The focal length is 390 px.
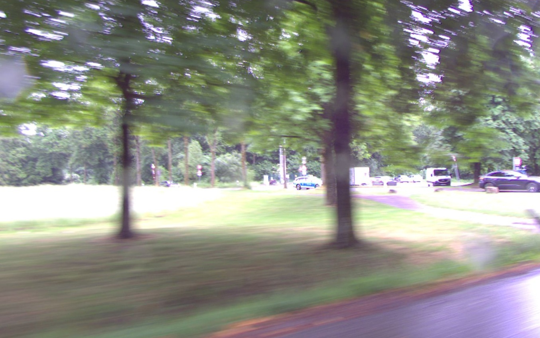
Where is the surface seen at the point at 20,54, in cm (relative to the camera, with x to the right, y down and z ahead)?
(-600, -265, 959)

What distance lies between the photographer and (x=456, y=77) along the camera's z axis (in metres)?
9.14

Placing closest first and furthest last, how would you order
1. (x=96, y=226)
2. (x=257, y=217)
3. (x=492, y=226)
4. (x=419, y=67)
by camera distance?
1. (x=419, y=67)
2. (x=492, y=226)
3. (x=96, y=226)
4. (x=257, y=217)

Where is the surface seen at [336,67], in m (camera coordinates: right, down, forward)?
(1.36, -1.99, 7.90)

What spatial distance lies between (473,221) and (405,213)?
9.99 ft

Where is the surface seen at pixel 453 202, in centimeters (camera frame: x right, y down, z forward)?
(878, 154, 1855)

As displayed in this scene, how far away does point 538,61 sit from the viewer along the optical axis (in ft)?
27.2

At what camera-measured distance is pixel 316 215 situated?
15.6 m

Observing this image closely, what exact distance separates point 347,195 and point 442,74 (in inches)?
158

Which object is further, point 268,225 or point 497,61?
point 268,225

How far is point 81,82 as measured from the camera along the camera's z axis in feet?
46.4

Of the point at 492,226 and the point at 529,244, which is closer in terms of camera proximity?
the point at 529,244

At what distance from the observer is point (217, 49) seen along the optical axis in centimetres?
526

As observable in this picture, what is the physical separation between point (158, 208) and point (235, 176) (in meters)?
49.1

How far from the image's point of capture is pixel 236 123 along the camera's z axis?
13359mm

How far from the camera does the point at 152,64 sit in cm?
549

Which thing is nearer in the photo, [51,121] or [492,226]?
[492,226]

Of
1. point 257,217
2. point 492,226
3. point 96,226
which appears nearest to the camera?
point 492,226

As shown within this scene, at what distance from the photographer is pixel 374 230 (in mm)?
10922

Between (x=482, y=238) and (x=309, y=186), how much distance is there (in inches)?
1174

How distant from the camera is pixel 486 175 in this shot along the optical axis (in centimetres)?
3037

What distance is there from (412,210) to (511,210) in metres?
3.56

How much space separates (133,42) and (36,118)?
843cm
